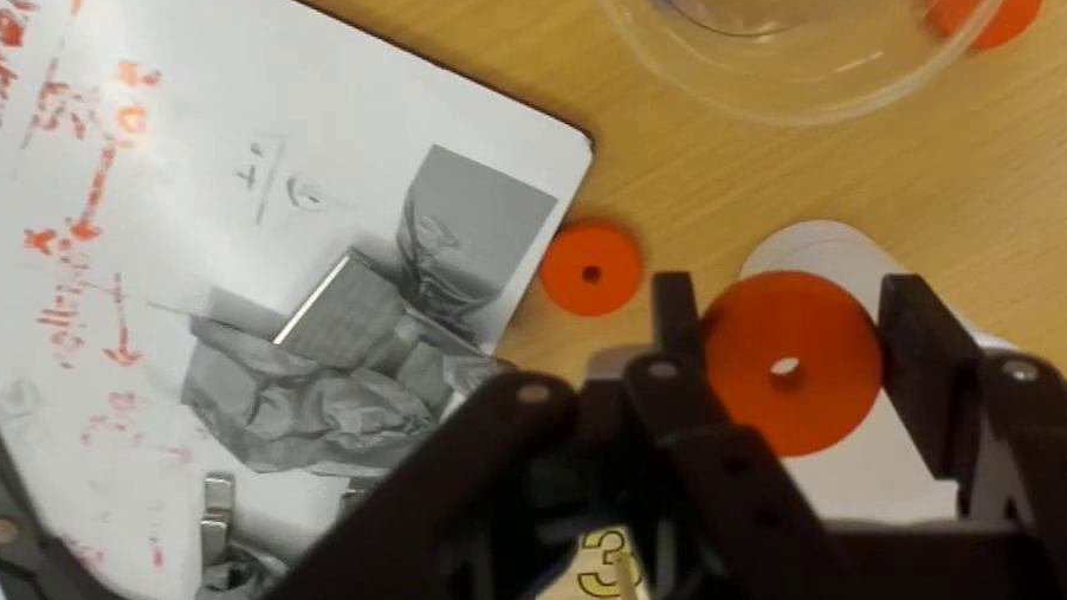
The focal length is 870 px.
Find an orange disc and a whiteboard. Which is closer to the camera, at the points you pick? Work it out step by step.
Orange disc: at (789, 334), depth ≈ 16.2 cm
Whiteboard: at (133, 71), depth ≈ 27.8 cm
Comparison: 16.2 < 27.8
Closer: orange disc
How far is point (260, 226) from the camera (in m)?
0.300
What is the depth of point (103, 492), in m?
0.334
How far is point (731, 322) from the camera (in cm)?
16.2
